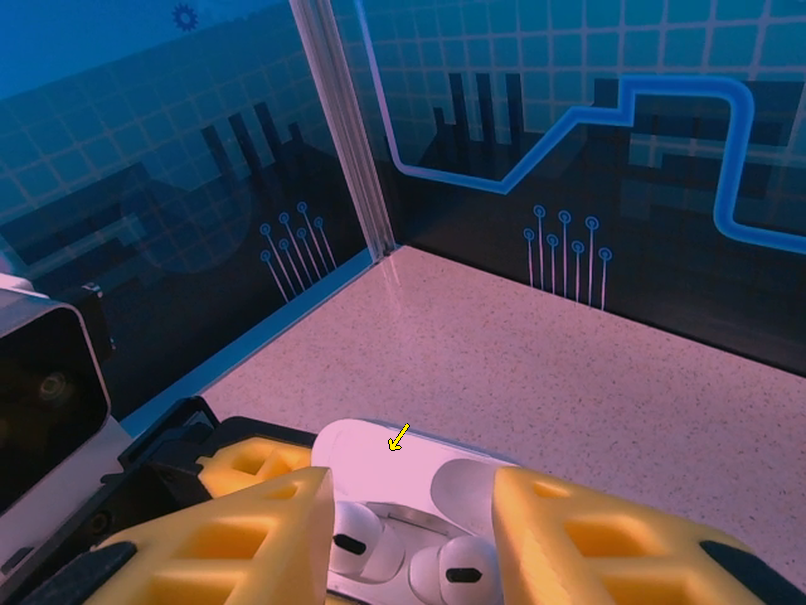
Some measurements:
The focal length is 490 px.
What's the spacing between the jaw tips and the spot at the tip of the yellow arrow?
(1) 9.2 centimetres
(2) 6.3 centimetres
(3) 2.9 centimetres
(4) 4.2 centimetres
3
